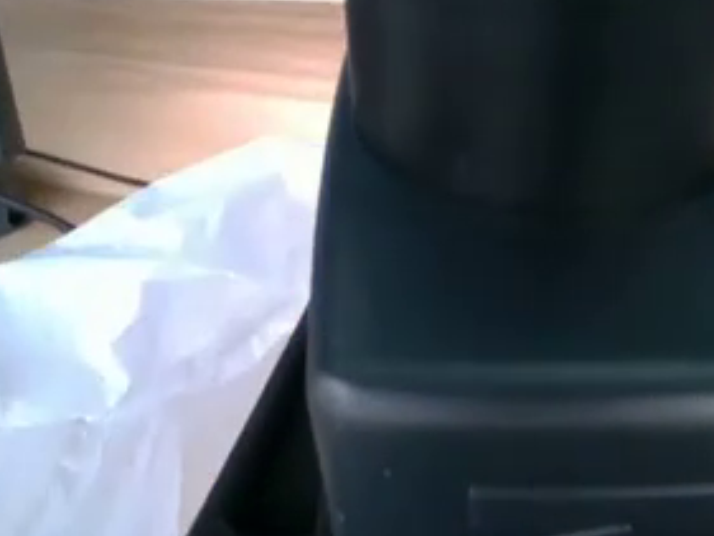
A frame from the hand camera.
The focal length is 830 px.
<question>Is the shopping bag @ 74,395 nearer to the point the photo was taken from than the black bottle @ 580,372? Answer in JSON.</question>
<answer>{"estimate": false}</answer>
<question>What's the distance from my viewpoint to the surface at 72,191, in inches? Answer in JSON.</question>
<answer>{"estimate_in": 20.4}</answer>
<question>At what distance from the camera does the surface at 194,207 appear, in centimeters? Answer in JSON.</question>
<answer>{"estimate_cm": 16.0}</answer>
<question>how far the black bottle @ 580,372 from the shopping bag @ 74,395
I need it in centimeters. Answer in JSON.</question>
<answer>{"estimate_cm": 12.6}</answer>
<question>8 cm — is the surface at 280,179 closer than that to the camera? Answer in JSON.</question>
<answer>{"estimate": false}</answer>
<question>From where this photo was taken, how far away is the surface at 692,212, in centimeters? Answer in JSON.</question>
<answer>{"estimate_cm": 6.0}</answer>
